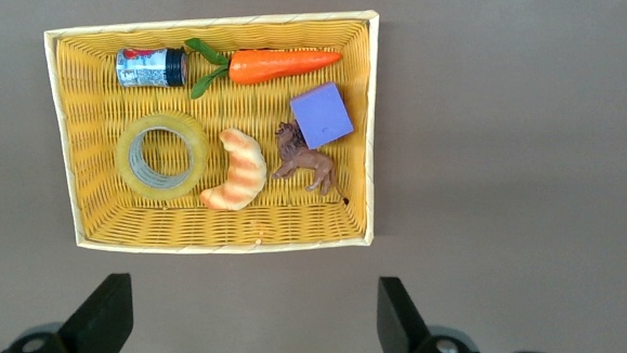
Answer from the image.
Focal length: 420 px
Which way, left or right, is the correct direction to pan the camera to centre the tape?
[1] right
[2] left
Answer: [2]
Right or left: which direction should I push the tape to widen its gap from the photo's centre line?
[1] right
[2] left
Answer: [2]
